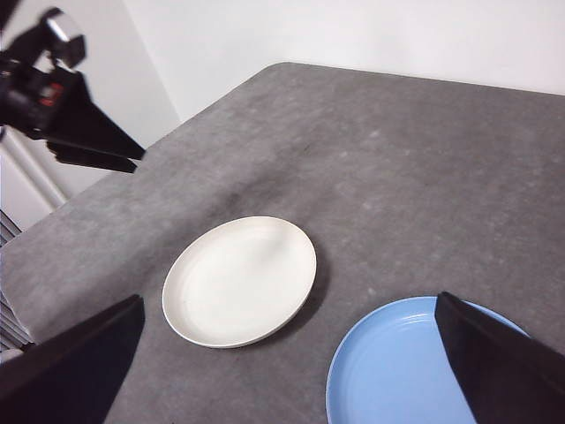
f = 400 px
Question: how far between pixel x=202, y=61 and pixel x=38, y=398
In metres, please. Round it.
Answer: 1.25 m.

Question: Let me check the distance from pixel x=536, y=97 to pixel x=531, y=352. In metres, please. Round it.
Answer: 0.71 m.

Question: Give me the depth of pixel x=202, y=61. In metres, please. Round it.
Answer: 1.21 m.

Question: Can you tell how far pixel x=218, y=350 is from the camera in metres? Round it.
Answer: 0.46 m.

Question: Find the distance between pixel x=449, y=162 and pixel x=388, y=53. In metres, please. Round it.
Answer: 0.34 m.

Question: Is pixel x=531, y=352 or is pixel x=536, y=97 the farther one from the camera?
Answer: Pixel x=536, y=97.

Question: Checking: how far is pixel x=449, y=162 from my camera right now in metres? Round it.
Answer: 0.60 m.

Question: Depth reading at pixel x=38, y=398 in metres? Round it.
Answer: 0.08 m.

